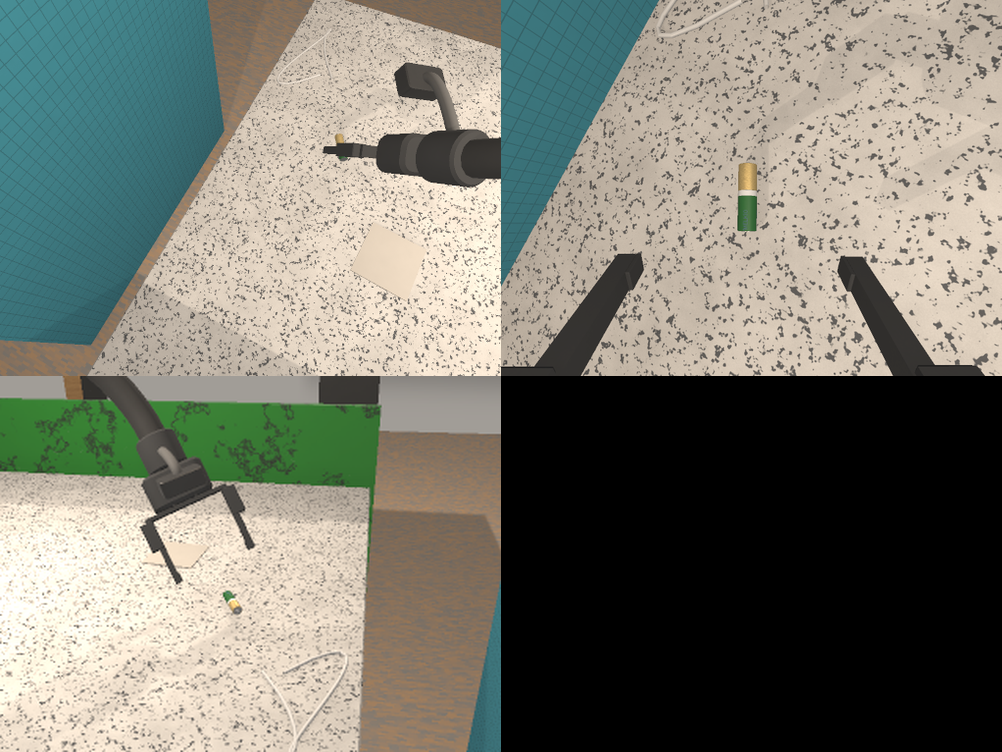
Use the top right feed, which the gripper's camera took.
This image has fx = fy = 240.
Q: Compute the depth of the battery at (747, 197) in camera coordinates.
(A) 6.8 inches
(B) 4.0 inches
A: A
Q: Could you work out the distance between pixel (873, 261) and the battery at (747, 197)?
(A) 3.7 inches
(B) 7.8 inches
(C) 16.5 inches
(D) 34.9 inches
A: A
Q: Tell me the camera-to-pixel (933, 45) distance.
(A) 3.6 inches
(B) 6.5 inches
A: B
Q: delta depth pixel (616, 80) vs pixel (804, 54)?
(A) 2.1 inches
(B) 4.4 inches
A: A
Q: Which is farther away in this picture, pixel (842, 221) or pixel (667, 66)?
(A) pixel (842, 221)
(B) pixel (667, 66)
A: B
